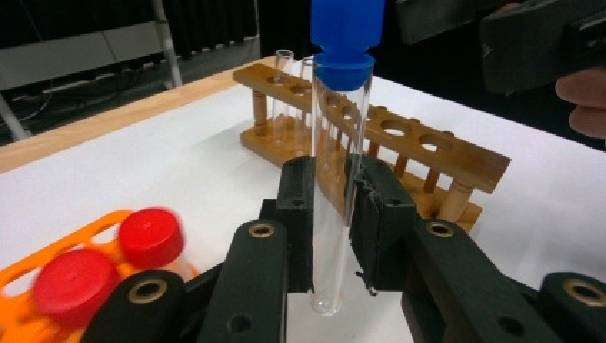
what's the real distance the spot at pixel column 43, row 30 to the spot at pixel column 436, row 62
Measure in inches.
Close to 68.8 inches.

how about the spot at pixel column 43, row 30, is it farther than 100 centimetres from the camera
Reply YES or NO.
YES

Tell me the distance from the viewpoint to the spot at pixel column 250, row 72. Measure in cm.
Maybe 29.7 centimetres.

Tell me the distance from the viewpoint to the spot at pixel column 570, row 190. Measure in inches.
It's 12.1 inches away.

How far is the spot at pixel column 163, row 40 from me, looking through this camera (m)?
I'd estimate 1.575 metres.

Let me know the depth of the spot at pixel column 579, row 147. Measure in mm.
Its depth is about 366 millimetres.

